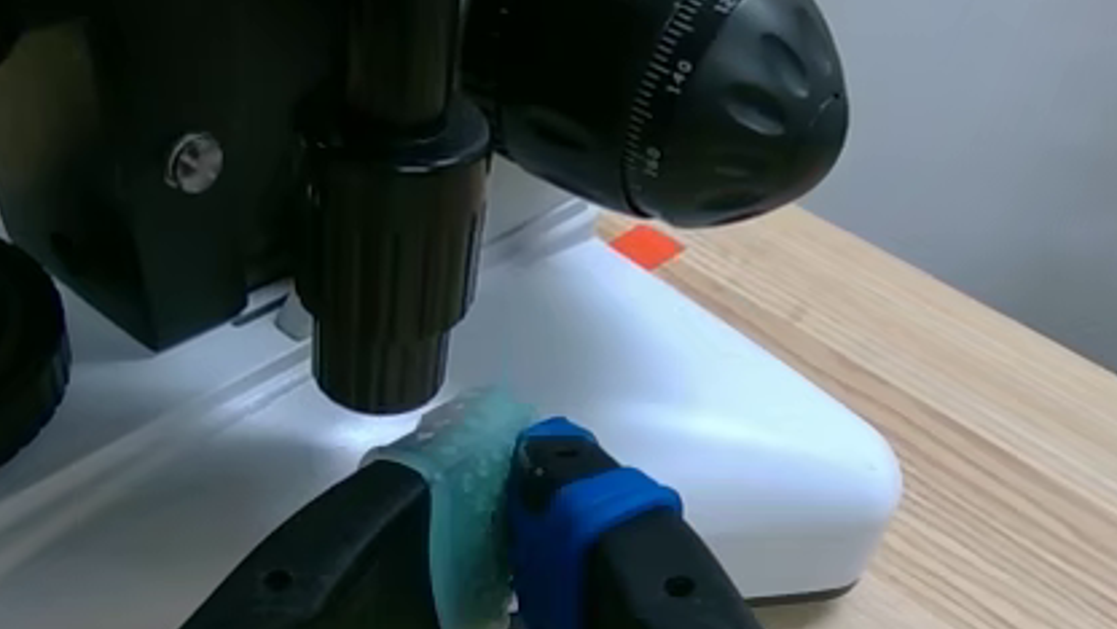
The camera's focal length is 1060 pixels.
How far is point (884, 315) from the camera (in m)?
0.374
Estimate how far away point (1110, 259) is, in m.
1.213
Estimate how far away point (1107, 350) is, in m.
1.278
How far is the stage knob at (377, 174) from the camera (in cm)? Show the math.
Real size: about 2.4 cm
Edge pixels: (311, 168), (484, 186)
Size in pixels = sqrt((484 - 311)^2 + (186 - 168)^2) = 174 px
Distance from the camera = focal length * real size / size in pixels = 1060 * 2.4 / 174 = 14.6 cm
